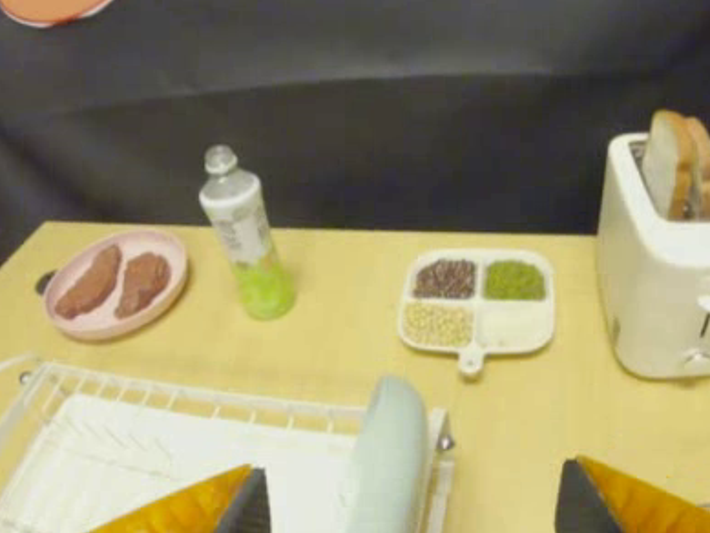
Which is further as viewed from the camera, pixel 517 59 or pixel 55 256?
pixel 55 256

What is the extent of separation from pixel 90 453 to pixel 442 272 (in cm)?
44.1

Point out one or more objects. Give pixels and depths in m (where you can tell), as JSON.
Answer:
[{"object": "pale blue-grey plate", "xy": [369, 524]}, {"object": "white wire dish rack", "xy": [93, 448]}, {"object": "white toaster", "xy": [685, 261], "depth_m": 0.402}]

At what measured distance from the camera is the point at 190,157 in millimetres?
837

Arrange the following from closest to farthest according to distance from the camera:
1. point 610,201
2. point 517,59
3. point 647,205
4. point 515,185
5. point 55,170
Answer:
point 647,205
point 610,201
point 517,59
point 515,185
point 55,170

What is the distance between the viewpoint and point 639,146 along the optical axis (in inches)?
21.55

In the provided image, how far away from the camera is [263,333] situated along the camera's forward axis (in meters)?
0.639

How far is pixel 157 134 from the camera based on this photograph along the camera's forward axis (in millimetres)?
819

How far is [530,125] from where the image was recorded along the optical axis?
0.701 meters

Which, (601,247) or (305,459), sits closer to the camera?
(305,459)

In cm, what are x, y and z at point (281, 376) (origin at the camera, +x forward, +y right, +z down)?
(57.6, -7.4, 12.6)

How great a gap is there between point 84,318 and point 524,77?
0.638m

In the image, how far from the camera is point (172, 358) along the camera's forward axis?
0.618 metres

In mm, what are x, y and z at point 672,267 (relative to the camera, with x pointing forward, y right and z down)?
(408, 244, 3)

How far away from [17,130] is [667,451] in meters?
1.039

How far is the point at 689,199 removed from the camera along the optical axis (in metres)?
0.454

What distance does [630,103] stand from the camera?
0.649 metres

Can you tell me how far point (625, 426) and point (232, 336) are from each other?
1.365ft
